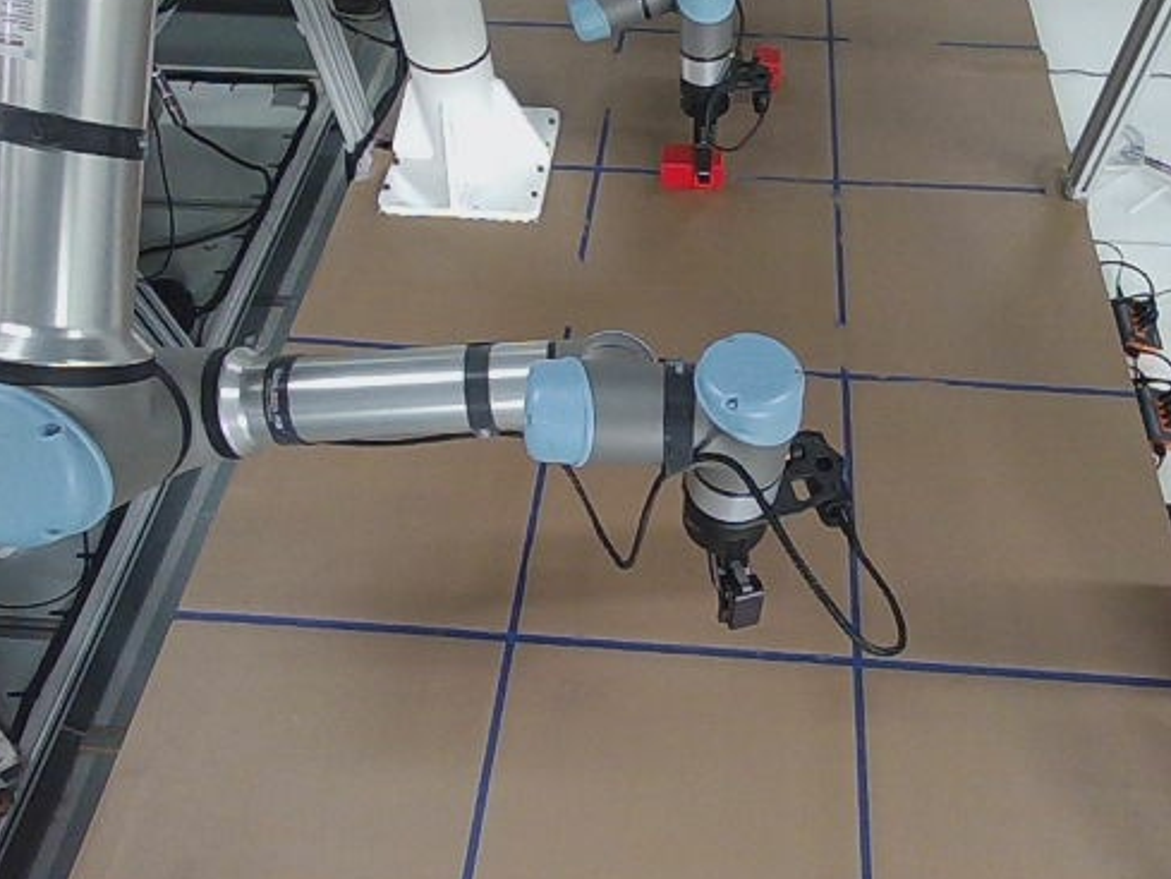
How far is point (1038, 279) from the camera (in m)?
1.35
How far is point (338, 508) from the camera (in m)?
1.12
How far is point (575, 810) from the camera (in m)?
0.92
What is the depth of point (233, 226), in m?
2.44
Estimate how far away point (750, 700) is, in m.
0.98
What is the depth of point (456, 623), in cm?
103.2
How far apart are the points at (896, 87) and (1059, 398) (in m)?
0.71
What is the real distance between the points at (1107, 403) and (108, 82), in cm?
117.1
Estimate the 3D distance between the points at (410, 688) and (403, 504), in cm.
23.8
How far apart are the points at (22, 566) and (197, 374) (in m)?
1.57
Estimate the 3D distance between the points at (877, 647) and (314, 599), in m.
0.66
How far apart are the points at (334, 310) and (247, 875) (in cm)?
74.0
